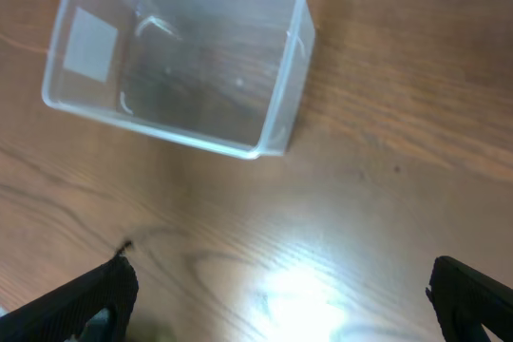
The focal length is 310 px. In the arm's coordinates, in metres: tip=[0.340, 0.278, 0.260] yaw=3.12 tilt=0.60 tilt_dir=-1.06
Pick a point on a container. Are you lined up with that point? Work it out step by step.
Container: pixel (182, 70)
Spot straight below the gripper: (360, 219)
Offset right in the picture ≈ -0.242 m
Offset up in the picture ≈ 0.205 m
Picture right, in the arm's axes = (cos(yaw), sin(yaw)) = (cos(3.12), sin(3.12)) = (-1.000, 0.022)
Picture up, in the arm's axes = (-sin(yaw), cos(yaw)) = (-0.022, -1.000)
Move = offset right × picture right + offset up × picture up = -0.242 × (-1.000, 0.022) + 0.205 × (-0.022, -1.000) = (0.237, -0.210) m
Target = tip + move = (0.340, 0.278) + (0.237, -0.210) = (0.577, 0.068) m
Distance to move = √(0.237² + (-0.210)²) = 0.317 m
Lined up (within 0.02 m)? 0.317 ≥ 0.02, so no
